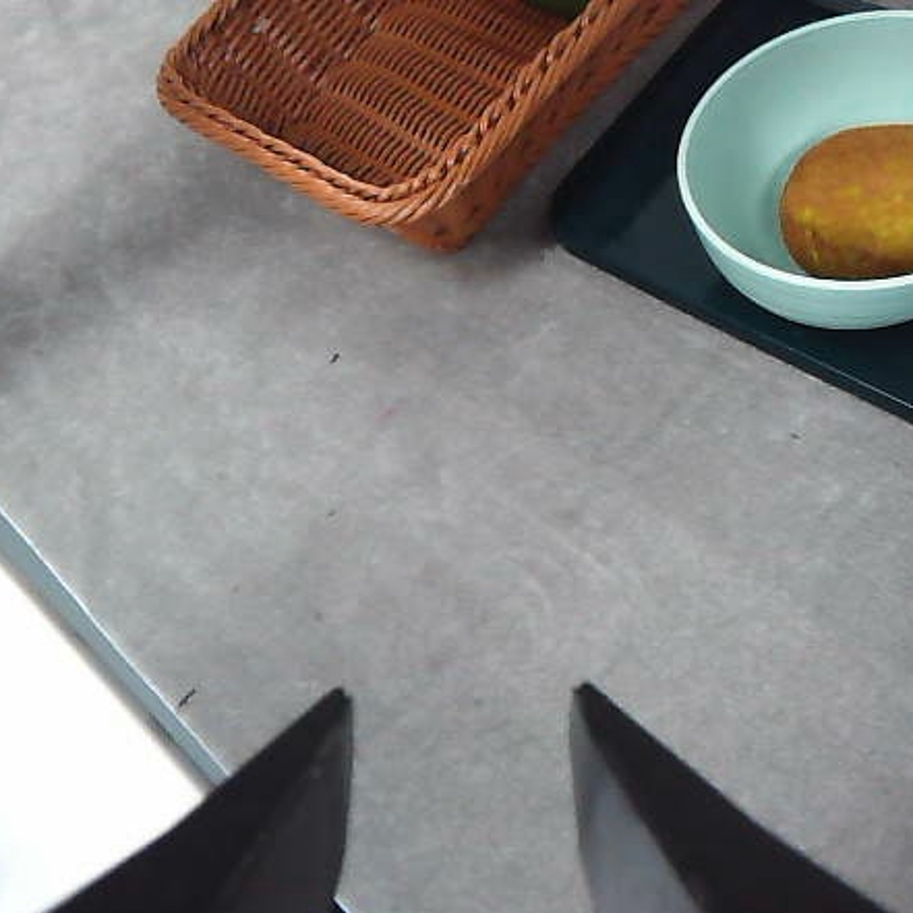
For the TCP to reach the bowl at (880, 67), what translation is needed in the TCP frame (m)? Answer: Right: 0.154 m / up: 0.094 m / forward: 0.270 m.
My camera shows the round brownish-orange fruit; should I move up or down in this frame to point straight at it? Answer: Up.
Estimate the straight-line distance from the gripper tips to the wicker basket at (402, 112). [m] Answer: 0.396 m.
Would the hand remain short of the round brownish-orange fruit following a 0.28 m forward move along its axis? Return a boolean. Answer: False
